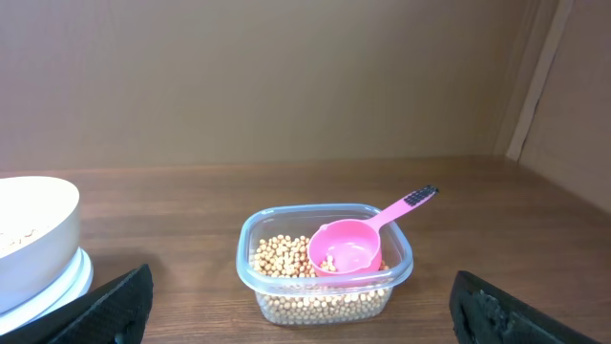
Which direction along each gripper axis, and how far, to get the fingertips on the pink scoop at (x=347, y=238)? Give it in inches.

Right: 1.8 in / down: 5.2 in / forward: 8.0 in

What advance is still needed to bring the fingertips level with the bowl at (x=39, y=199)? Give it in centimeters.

About 22.0 cm

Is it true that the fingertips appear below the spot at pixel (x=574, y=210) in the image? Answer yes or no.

Yes

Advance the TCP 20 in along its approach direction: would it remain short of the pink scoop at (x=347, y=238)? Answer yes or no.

No

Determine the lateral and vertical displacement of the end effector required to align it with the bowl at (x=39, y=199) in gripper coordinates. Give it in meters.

Left: 0.290 m / down: 0.096 m

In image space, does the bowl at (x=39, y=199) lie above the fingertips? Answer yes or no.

Yes

